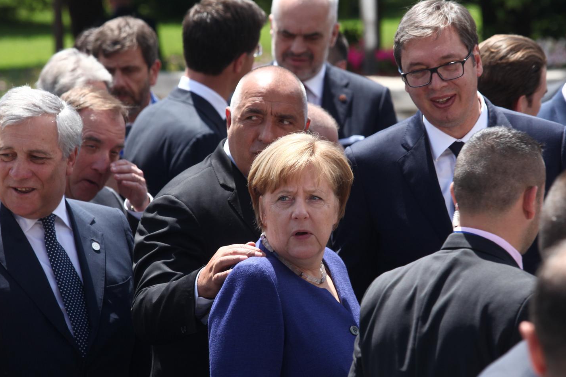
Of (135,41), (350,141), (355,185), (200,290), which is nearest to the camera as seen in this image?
(200,290)

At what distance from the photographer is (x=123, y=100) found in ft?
43.1

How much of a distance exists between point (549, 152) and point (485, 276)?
296cm

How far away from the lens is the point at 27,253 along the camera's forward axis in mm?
7837

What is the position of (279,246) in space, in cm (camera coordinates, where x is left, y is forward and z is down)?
(1, 658, 20)

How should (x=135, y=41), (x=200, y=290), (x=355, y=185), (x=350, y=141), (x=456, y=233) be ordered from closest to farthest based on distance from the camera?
(x=456, y=233) < (x=200, y=290) < (x=355, y=185) < (x=350, y=141) < (x=135, y=41)

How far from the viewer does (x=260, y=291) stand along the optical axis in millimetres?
6218

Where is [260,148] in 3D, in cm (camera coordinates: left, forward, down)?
(9, 788, -16)

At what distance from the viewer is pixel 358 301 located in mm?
8118

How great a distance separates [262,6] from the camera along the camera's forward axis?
2923 cm

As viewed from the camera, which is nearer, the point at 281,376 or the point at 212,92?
the point at 281,376

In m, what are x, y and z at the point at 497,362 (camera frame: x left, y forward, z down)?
(-0.49, 4.39, 0.40)

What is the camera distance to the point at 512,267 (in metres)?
5.39

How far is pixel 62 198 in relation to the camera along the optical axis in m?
8.42

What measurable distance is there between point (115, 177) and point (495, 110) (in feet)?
6.53

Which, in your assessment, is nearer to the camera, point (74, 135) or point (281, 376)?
point (281, 376)

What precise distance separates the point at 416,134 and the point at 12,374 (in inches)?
79.4

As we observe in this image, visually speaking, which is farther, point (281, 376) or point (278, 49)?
point (278, 49)

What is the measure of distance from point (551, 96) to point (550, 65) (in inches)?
598

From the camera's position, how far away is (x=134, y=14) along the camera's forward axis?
2173cm

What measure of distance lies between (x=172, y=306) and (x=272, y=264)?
0.64 m

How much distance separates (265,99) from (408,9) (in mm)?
1142

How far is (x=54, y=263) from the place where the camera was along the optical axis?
804cm
